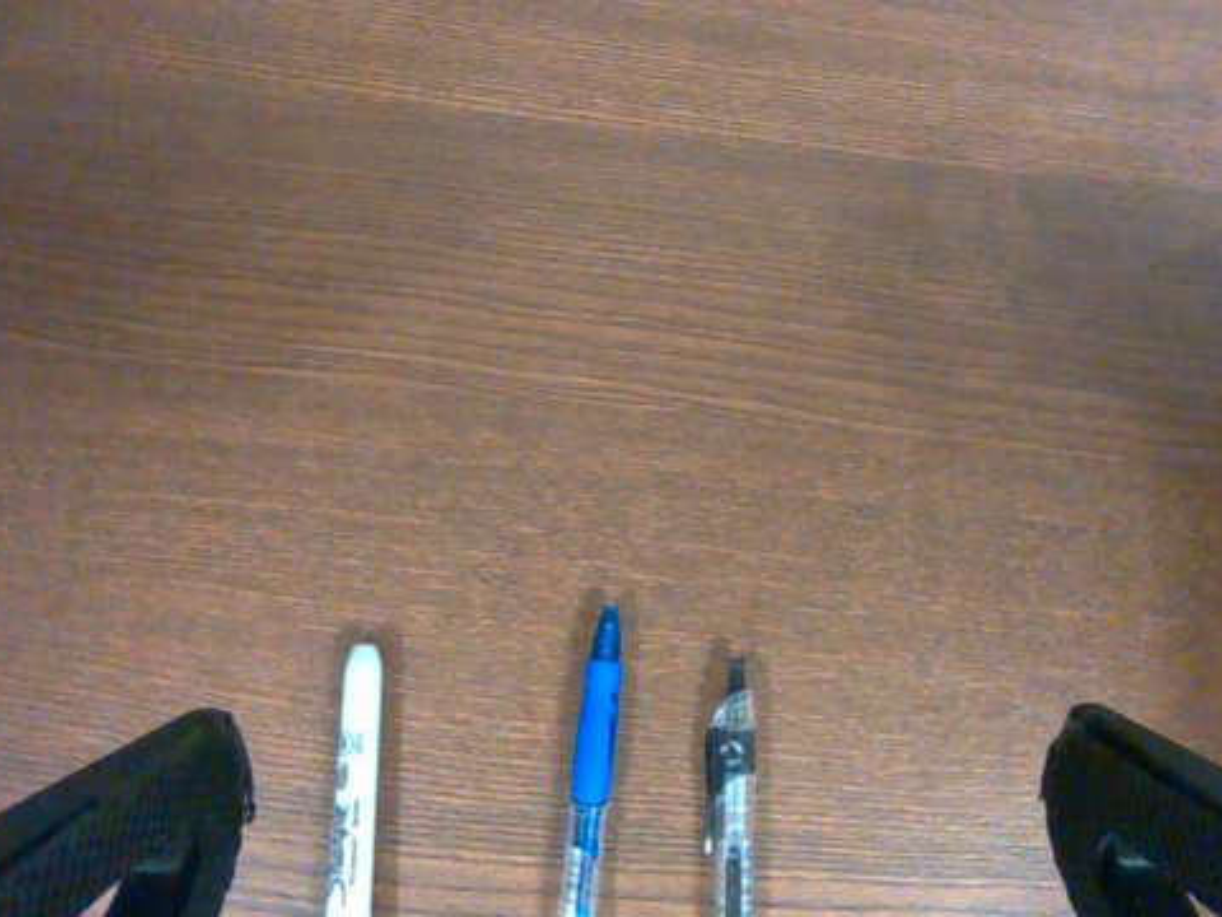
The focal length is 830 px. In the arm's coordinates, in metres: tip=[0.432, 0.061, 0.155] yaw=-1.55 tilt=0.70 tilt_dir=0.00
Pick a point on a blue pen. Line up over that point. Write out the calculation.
Blue pen: at (604, 671)
Spot straight below the gripper: (647, 702)
Gap right in the picture: about -0.013 m
Gap up in the picture: about 0.009 m
Picture right, in the arm's axes = (cos(yaw), sin(yaw)) = (cos(-1.55), sin(-1.55)) = (0.021, -1.000)
Picture up, in the arm's axes = (-sin(yaw), cos(yaw)) = (1.000, 0.021)
Move = gap right * picture right + gap up * picture up = -0.013 * (0.021, -1.000) + 0.009 * (1.000, 0.021) = (0.009, 0.013) m
Goal = tip + move = (0.432, 0.061) + (0.009, 0.013) = (0.441, 0.074) m
Distance to move = sqrt(0.009^2 + 0.013^2) = 0.016 m
Lined up before moving (within 0.02 m)? 0.016 < 0.02, so yes
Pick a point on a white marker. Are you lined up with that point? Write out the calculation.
White marker: at (362, 676)
Spot straight below the gripper: (647, 702)
Gap right in the picture: about -0.085 m
Gap up in the picture: about 0.007 m
Picture right, in the arm's axes = (cos(yaw), sin(yaw)) = (cos(-1.55), sin(-1.55)) = (0.021, -1.000)
Picture up, in the arm's axes = (-sin(yaw), cos(yaw)) = (1.000, 0.021)
Move = gap right * picture right + gap up * picture up = -0.085 * (0.021, -1.000) + 0.007 * (1.000, 0.021) = (0.005, 0.085) m
Goal = tip + move = (0.432, 0.061) + (0.005, 0.085) = (0.437, 0.146) m
Distance to move = sqrt(0.005^2 + 0.085^2) = 0.085 m
Lined up (within 0.02 m)? 0.085 >= 0.02, so no
